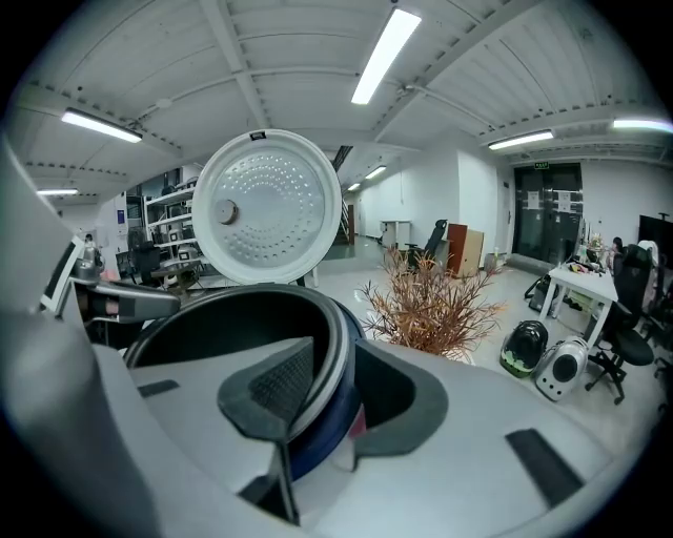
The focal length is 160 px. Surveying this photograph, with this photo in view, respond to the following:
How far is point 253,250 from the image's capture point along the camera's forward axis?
0.255m

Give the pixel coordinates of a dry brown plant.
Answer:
(426, 306)

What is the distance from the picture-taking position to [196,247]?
8.145 feet

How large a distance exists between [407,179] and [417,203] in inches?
29.76

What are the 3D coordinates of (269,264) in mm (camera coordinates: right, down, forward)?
(-116, 3, 262)

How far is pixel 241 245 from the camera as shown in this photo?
9.90 inches

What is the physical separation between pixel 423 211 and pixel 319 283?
9.208ft

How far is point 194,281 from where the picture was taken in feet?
7.252

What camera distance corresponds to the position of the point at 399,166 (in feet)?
12.321

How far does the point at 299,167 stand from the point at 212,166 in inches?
6.20

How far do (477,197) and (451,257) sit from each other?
1.373 metres

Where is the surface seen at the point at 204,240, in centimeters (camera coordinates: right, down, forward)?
(-23.5, -4.0, 23.3)

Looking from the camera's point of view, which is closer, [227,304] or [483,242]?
[227,304]

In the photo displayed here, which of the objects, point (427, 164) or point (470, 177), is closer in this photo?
point (470, 177)

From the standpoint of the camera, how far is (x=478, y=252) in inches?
96.80

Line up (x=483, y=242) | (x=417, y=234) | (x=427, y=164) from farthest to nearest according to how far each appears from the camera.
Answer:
(x=417, y=234), (x=427, y=164), (x=483, y=242)

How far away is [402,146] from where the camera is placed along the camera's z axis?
275.0 cm

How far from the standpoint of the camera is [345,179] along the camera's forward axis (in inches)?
193.30
